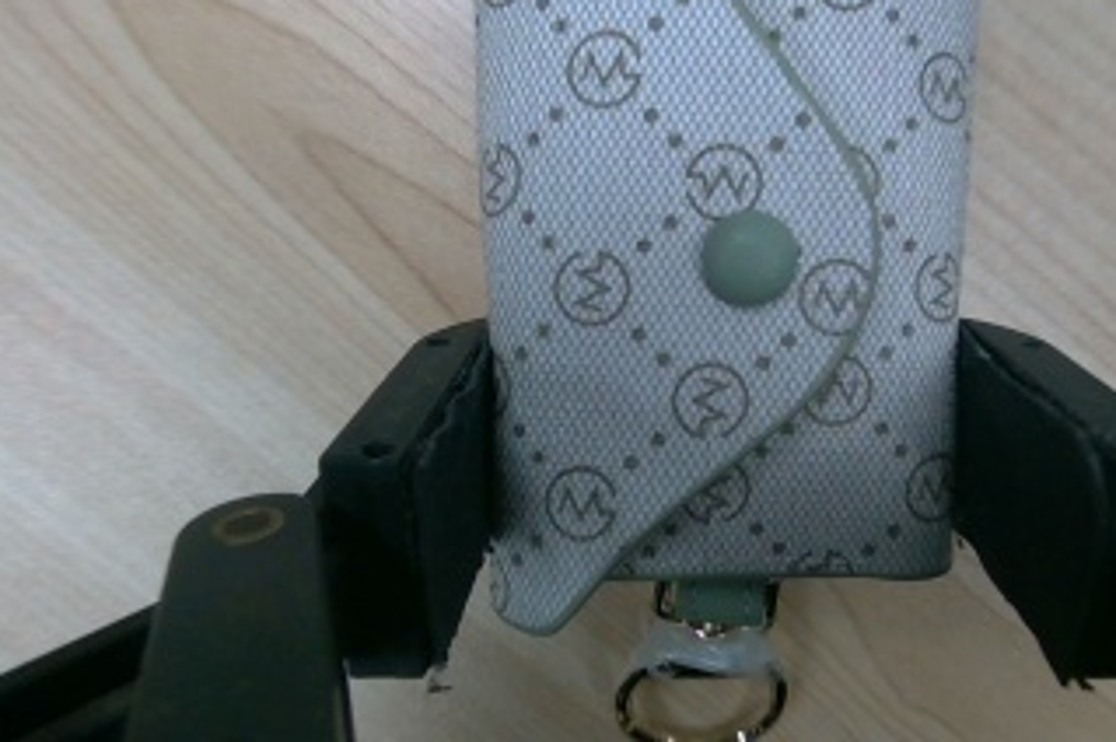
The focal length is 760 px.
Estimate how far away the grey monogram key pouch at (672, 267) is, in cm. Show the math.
Real span ≈ 4.9 cm
Edge pixels: (488, 267), (956, 267)
Span in pixels = 956 − 488 = 468 px
Distance from the camera = focal length × real span ÷ span in pixels = 760 × 4.9 ÷ 468 = 8.0 cm
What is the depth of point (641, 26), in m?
0.074
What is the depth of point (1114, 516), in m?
0.064
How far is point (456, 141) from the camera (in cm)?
12.4
